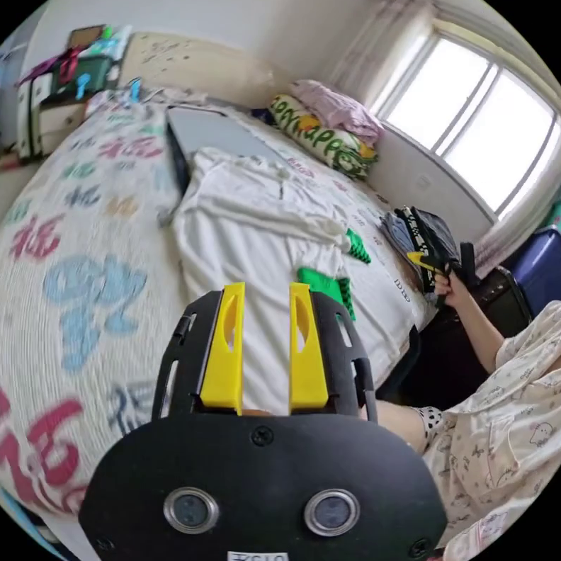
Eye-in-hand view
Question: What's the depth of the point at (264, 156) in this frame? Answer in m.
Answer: It's roughly 0.923 m from the lens.

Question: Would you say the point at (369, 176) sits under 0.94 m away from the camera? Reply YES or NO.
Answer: NO

